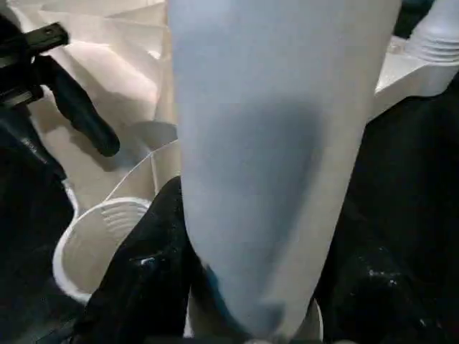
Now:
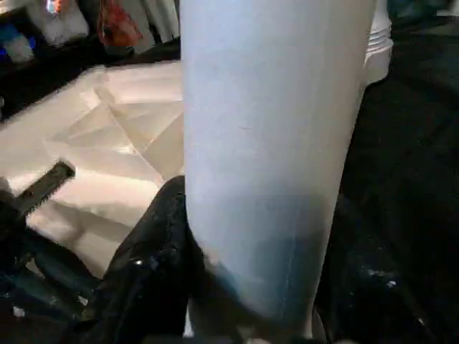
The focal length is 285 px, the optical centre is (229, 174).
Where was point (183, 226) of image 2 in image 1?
on the gripper
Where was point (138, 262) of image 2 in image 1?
on the gripper
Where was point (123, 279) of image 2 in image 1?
on the gripper
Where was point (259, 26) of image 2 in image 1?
out of view
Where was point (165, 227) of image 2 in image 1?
on the gripper
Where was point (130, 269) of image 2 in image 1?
on the gripper
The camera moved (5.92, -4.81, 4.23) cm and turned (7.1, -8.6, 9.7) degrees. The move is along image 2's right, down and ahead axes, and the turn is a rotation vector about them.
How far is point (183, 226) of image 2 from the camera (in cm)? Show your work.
Match in image 1: it moves with the camera, so can't triangulate
Depth by eye ≈ 7.7 cm
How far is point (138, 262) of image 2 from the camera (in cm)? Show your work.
Match in image 1: it moves with the camera, so can't triangulate
Depth by eye ≈ 6.3 cm
